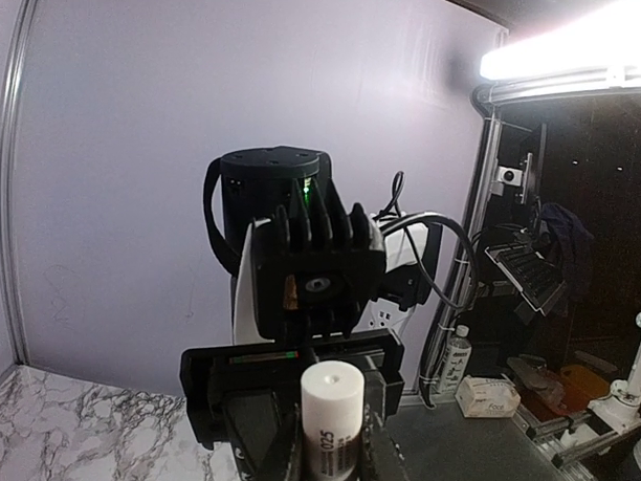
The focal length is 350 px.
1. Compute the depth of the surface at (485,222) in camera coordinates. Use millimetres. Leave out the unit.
721
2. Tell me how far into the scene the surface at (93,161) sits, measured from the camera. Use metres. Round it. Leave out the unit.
0.58
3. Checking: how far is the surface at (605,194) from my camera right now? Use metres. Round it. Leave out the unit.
2.28
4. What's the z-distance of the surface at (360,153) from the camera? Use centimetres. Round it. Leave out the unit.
66
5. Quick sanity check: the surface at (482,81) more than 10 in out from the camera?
yes
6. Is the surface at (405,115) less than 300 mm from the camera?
no
